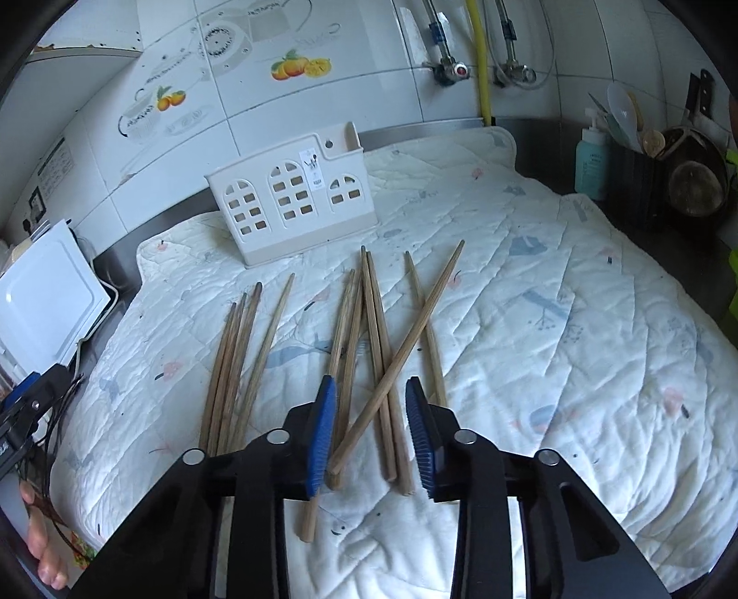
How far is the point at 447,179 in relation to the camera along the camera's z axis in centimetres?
44.6

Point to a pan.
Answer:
[696,180]

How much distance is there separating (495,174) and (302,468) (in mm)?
536

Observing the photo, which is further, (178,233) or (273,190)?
(178,233)

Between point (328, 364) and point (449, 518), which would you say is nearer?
point (449, 518)

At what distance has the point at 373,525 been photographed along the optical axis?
11.5 cm

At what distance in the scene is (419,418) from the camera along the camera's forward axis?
3.54 inches

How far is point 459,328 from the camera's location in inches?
7.99

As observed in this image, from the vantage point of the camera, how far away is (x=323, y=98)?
376mm

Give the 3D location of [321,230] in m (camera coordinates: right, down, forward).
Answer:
(-0.060, -0.106, 0.349)

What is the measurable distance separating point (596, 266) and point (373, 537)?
292mm

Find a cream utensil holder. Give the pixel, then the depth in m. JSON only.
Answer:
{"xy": [290, 203], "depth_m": 0.317}

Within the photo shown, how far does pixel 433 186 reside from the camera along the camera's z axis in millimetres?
441

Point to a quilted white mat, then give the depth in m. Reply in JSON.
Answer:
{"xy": [553, 332], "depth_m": 0.175}

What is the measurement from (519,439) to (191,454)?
0.153 metres

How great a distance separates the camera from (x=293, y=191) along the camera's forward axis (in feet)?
1.014

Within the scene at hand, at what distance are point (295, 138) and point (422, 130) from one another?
0.253m

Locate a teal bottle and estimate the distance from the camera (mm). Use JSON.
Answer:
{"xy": [590, 161], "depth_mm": 303}

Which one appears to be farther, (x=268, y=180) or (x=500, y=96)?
(x=500, y=96)

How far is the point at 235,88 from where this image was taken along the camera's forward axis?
0.333 m

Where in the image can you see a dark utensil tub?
(636, 184)

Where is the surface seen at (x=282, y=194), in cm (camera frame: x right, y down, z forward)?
(-10.2, -14.3, 30.9)
